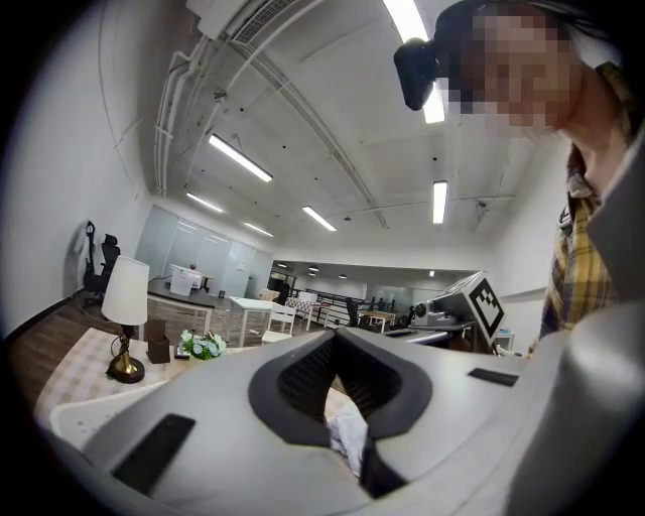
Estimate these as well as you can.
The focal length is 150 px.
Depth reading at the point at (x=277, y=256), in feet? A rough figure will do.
Roughly 20ft
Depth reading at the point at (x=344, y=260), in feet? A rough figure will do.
Roughly 16ft
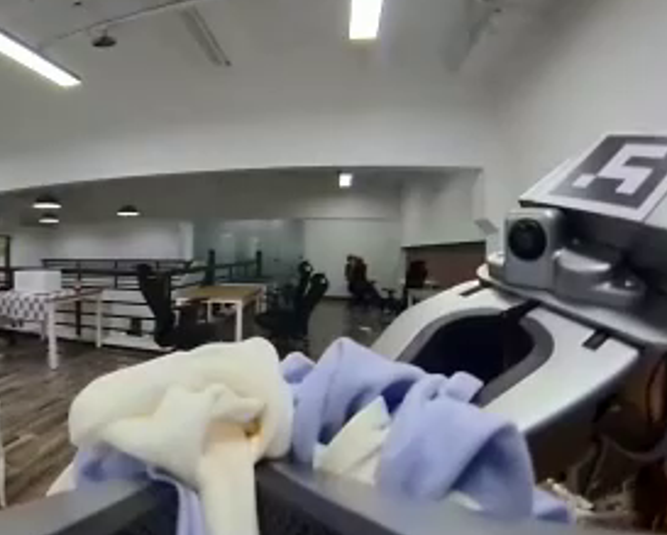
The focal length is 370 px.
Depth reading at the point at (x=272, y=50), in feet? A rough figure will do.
Roughly 12ft
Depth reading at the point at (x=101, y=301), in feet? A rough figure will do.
Roughly 12ft
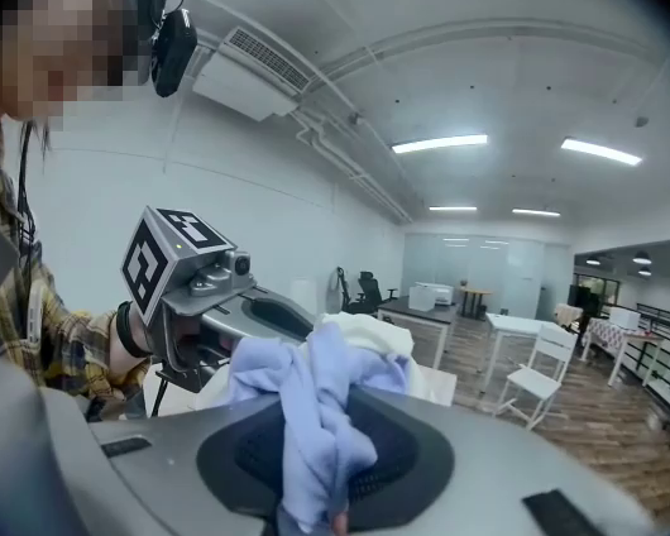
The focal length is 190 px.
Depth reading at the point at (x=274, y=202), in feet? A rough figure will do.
Roughly 8ft
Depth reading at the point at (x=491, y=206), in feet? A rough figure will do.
Roughly 14ft
